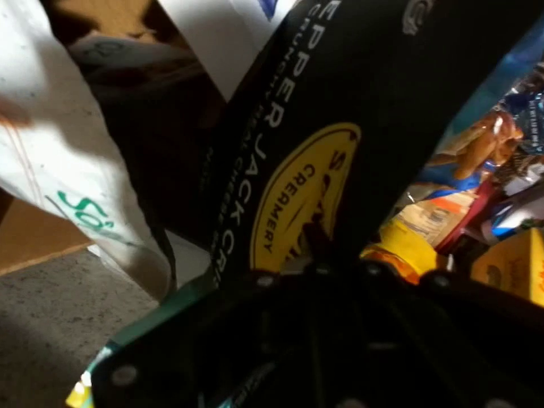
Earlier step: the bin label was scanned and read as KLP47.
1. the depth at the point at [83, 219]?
9.2 in
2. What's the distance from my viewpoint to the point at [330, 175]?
6.2 in
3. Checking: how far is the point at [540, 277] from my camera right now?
12.8 in
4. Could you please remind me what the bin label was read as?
It was read as KLP47.
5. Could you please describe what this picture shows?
A dark gripper is at the bottom of the view in front of a black bag of pepper jack cheese snacks, with a white bag with green lettering on the left and a jumble of colourful snack packages on the right.
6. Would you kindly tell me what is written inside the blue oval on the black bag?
The oval on the black bag is actually yellow rather than blue, and the word "Creamery" can be read in it.
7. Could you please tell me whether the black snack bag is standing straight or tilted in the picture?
The black snack bag is tilted diagonally in the picture.
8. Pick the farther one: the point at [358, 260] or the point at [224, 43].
the point at [224, 43]
